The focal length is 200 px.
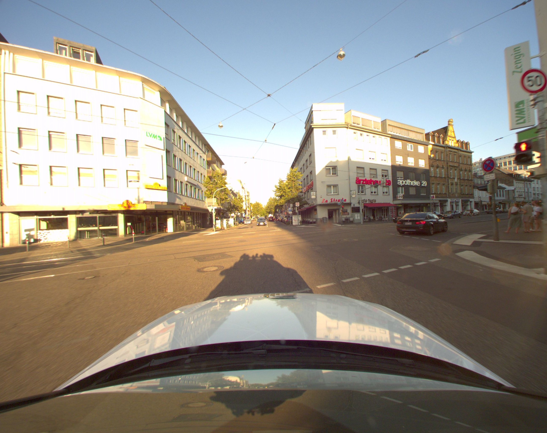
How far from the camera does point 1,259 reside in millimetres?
9870

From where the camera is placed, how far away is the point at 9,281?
5387 millimetres

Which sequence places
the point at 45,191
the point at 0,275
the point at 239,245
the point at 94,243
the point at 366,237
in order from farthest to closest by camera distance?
the point at 45,191, the point at 94,243, the point at 366,237, the point at 239,245, the point at 0,275

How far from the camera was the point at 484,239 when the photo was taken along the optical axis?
9864 millimetres

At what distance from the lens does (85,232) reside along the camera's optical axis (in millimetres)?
19536

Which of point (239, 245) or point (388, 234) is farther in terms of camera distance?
point (388, 234)

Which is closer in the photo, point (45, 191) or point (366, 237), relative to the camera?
point (366, 237)

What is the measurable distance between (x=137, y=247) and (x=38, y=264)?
4373 mm

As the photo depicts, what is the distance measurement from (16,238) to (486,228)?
3745 cm

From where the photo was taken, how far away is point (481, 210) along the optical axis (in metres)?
47.5

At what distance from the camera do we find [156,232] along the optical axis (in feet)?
75.5

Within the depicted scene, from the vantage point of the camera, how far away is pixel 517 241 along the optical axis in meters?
8.62

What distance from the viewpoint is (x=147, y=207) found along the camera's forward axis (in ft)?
64.5

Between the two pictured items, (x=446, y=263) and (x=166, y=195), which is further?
(x=166, y=195)

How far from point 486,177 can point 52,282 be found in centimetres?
1628

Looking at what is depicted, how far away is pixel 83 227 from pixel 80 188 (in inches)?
139

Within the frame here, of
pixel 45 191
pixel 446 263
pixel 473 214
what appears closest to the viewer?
pixel 446 263

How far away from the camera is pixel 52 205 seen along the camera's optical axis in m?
16.7

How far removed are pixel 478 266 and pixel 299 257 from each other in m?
4.91

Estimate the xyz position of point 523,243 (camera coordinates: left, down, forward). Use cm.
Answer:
(-971, 109, 806)

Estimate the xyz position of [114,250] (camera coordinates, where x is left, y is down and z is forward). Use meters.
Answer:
(8.84, 1.89, 11.12)

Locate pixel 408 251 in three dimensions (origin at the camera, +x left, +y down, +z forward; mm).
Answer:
(-4906, 1334, 7658)

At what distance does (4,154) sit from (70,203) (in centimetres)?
557
